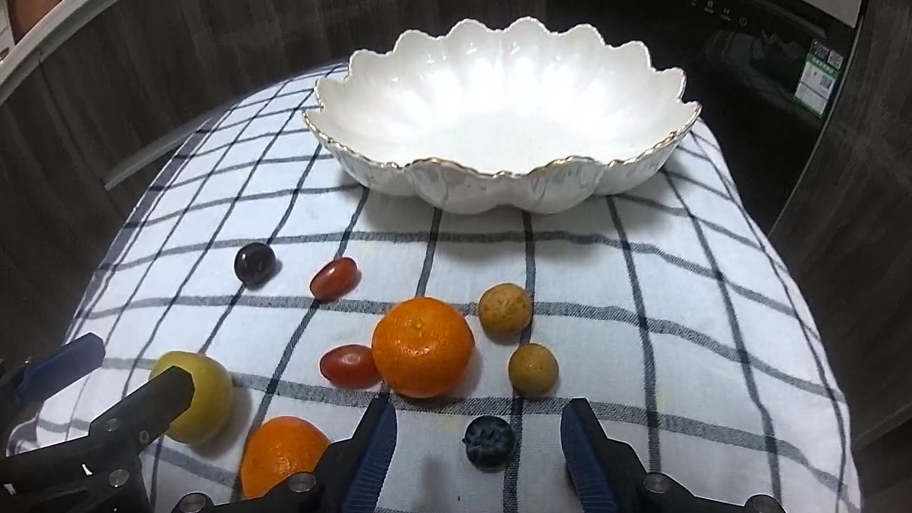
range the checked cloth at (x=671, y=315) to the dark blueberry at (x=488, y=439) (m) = 0.120
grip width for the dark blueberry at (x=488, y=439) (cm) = 2.0
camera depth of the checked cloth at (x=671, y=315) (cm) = 19.5
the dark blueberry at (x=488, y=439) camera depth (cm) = 15.3
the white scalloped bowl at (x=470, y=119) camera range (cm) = 32.0
